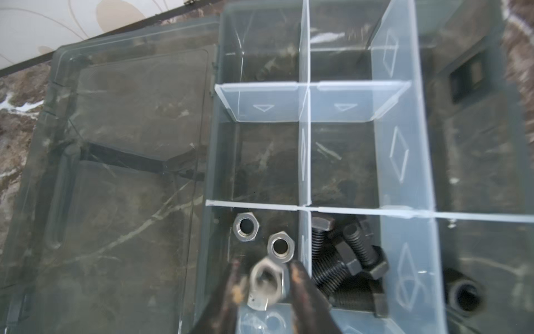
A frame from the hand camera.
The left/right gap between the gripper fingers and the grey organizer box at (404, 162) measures 8.9 cm to the right.
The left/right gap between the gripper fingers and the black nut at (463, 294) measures 13.6 cm to the right.
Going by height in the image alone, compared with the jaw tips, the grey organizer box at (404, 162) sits higher.
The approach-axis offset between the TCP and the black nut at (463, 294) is 1.5 cm.
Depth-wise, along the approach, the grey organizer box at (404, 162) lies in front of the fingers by 4.5 cm.
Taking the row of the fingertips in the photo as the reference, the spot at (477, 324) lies below it.
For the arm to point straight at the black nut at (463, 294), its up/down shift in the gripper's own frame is 4.4 cm down.
